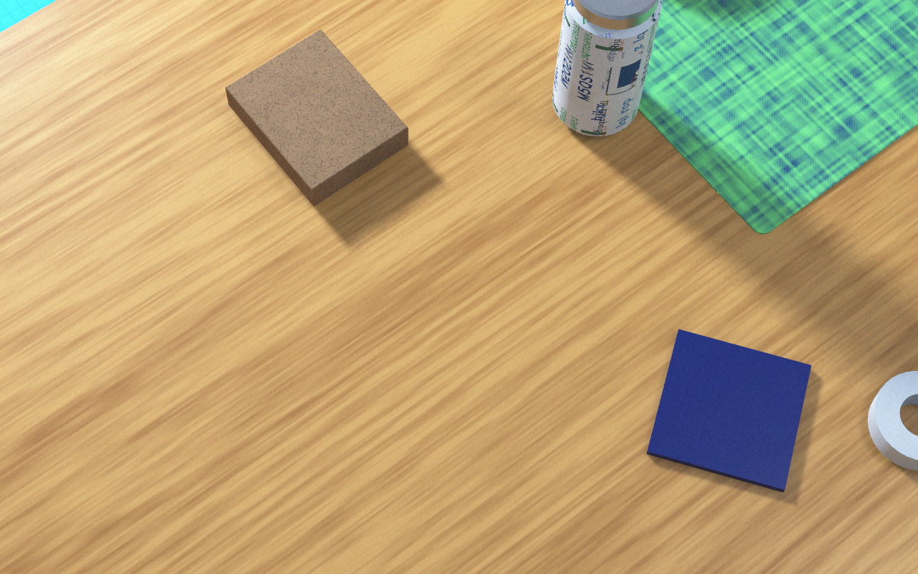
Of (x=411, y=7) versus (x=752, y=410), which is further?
(x=411, y=7)

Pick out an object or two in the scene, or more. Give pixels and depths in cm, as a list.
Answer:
- box (317, 117): 118.2 cm

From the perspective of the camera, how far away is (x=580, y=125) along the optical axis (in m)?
1.19

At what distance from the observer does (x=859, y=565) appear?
106.8cm

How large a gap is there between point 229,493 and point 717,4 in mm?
541

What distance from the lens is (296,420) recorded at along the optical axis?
1105 mm

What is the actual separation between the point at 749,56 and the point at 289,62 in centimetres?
35.5

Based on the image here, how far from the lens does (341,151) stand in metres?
1.17

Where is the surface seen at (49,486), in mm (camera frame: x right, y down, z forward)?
(-276, 134, 1080)

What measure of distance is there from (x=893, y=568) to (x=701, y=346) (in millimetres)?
198

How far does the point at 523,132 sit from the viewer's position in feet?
3.97

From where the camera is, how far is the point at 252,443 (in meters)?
1.10

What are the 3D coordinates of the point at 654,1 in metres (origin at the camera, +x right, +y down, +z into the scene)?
(0.131, -0.192, 1.079)

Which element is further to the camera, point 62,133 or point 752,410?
point 62,133

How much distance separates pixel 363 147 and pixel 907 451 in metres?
0.44

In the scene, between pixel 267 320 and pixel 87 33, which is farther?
pixel 87 33

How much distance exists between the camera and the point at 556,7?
126.1cm

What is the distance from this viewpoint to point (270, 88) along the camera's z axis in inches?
46.94
